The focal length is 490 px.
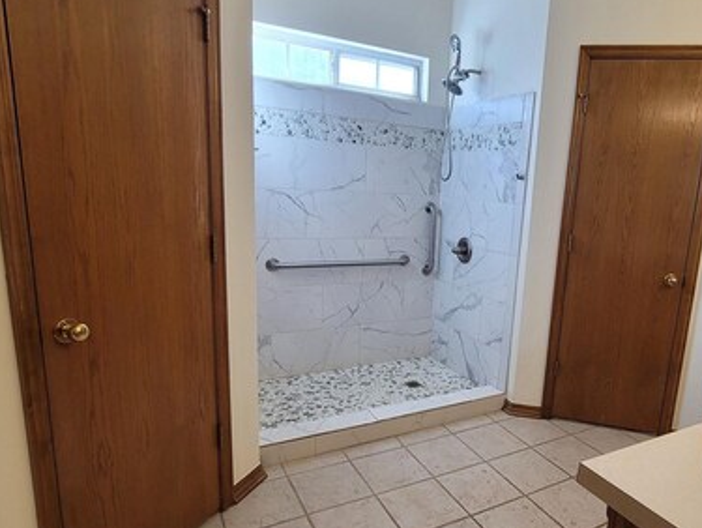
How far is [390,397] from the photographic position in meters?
3.02

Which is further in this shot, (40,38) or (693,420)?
(693,420)

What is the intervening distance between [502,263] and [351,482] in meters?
1.47

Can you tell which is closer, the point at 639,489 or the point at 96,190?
the point at 639,489

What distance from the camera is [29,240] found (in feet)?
4.29

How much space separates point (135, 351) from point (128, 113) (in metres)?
0.68

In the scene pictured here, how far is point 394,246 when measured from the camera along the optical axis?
343cm

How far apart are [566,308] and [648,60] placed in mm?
1303

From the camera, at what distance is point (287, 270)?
3202 mm

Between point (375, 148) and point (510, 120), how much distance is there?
918 millimetres

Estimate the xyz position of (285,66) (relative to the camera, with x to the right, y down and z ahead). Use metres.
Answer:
(-0.34, -1.17, 3.08)

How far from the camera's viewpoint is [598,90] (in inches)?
90.7

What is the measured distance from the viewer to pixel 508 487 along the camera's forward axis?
2032mm

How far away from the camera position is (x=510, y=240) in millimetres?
2713

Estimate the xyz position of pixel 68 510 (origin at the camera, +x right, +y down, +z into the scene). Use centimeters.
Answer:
(-73, 67, 145)

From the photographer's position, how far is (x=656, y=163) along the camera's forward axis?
222cm

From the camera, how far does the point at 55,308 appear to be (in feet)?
4.50

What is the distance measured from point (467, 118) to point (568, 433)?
6.68 feet

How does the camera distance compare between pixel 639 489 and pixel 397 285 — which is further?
pixel 397 285

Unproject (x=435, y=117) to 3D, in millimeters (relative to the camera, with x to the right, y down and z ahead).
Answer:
(612, -1008, 3356)

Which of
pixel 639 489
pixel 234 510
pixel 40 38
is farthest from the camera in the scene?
pixel 234 510

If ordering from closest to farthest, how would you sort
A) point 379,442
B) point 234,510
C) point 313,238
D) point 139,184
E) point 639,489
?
1. point 639,489
2. point 139,184
3. point 234,510
4. point 379,442
5. point 313,238

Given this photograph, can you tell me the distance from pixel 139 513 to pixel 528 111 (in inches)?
96.2
